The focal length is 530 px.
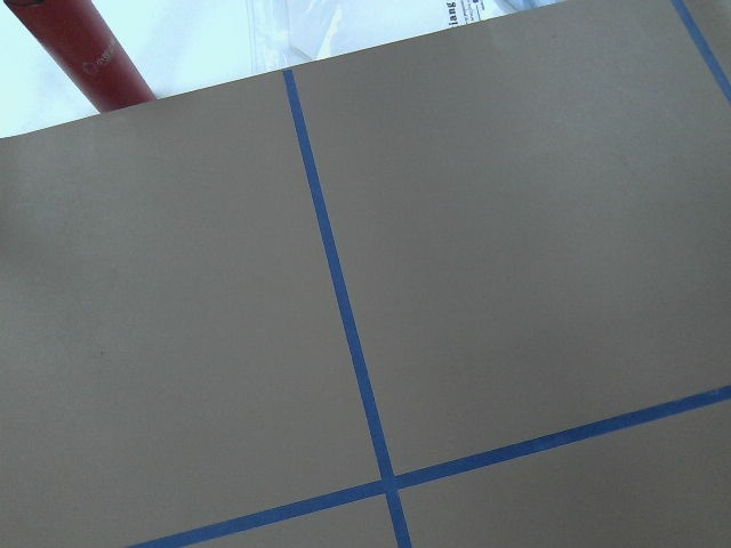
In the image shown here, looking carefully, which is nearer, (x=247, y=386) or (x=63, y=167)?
(x=247, y=386)

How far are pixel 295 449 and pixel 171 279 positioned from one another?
0.599 feet

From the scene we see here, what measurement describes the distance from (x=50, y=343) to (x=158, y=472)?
0.149 metres

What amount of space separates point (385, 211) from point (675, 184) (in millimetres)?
257

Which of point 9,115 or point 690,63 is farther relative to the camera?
point 9,115

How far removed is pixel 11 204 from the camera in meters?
0.497

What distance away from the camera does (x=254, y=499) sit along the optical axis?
408 mm

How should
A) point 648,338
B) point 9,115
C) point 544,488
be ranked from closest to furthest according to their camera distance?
point 544,488
point 648,338
point 9,115

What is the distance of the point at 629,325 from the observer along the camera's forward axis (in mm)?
432

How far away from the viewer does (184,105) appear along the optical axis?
0.520 metres

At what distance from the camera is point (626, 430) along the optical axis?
16.06 inches

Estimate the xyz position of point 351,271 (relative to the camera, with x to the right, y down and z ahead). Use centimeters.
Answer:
(-1.3, -0.5, 46.0)

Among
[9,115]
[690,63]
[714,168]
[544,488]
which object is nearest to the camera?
[544,488]

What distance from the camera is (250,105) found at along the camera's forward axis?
516 mm

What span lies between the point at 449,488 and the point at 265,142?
1.126ft

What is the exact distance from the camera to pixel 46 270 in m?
0.475

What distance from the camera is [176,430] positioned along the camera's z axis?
42.6 cm

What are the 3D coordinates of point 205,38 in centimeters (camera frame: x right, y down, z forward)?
(-19.0, -28.3, 62.8)

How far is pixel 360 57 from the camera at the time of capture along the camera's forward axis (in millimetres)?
526

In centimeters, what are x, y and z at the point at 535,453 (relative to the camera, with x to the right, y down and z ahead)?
(12.9, 13.5, 40.7)

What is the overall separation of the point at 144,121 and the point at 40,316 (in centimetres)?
20.6

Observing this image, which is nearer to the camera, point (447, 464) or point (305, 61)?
point (447, 464)

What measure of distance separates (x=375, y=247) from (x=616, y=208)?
8.38 inches
